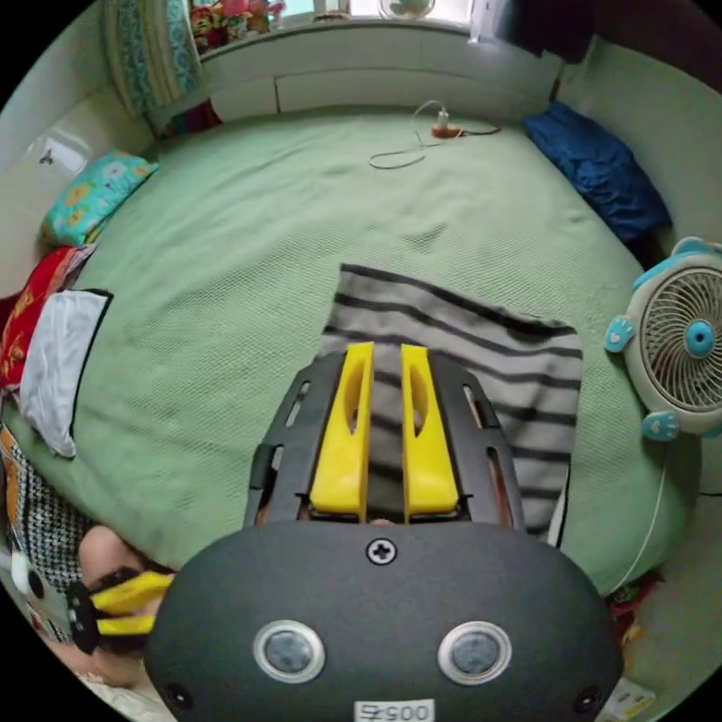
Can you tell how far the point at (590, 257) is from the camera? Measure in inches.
18.9 in
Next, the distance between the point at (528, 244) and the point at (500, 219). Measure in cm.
10.3 cm
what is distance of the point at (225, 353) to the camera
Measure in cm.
44.5 cm
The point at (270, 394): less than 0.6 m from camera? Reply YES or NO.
YES
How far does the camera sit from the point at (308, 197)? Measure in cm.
62.6 cm
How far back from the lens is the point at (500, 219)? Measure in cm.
54.1 cm
